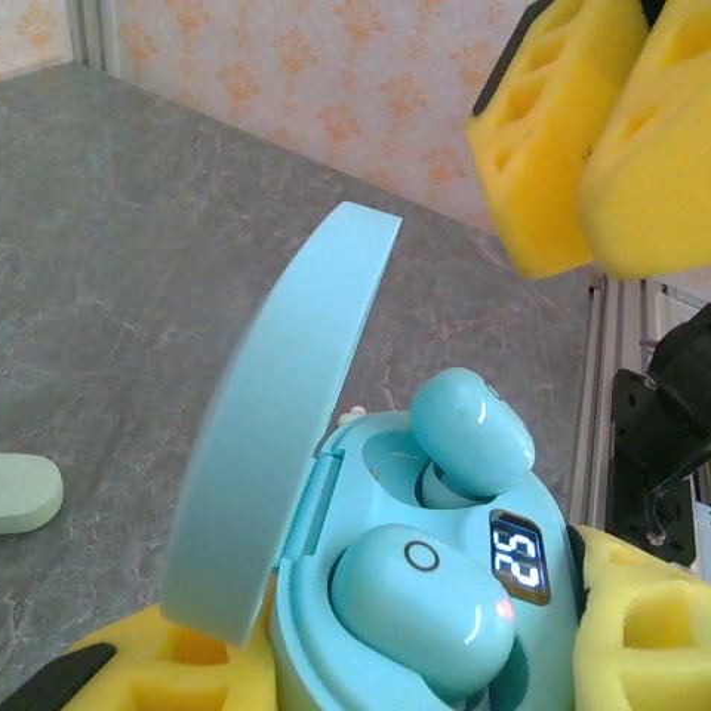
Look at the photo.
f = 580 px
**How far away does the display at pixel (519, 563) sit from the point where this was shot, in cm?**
8.0 centimeters

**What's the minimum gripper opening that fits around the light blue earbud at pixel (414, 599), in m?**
0.014 meters

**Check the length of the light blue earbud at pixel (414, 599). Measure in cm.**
2.1 centimeters

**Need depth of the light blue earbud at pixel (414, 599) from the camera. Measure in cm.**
6.2 centimeters

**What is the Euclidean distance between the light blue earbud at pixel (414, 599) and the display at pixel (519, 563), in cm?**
2.3 centimeters

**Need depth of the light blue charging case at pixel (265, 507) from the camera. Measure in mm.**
57 millimeters

